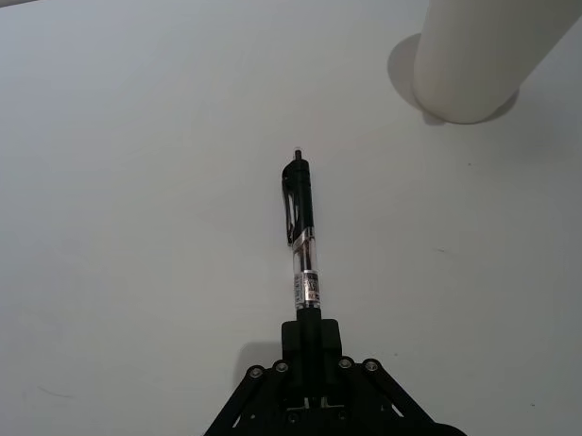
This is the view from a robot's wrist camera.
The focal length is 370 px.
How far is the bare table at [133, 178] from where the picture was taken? I'd say 18.8 cm.
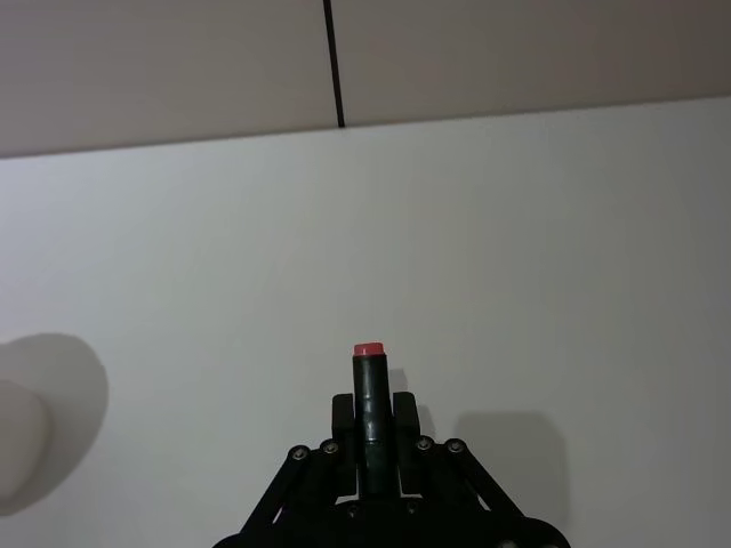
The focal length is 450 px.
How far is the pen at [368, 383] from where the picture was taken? I'd say 15.7 cm.
